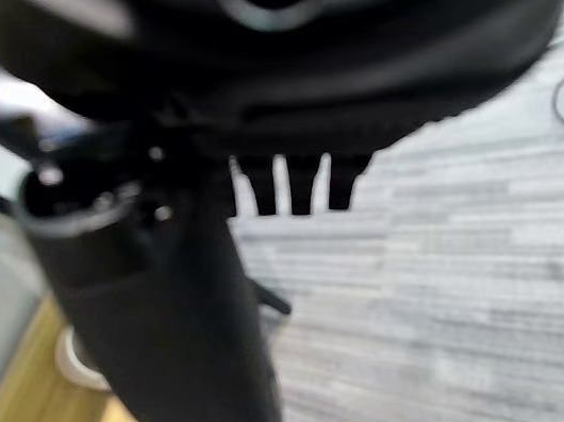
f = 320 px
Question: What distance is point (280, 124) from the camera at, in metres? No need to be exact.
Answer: That's 0.06 m.

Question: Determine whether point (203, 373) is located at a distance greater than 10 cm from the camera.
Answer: No.

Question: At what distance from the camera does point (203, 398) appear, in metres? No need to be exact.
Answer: Close to 0.09 m.

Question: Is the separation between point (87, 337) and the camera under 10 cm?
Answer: Yes.

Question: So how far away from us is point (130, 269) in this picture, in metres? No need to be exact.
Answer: Its depth is about 0.06 m.

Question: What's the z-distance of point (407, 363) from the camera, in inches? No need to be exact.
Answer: It's roughly 21 in from the lens.

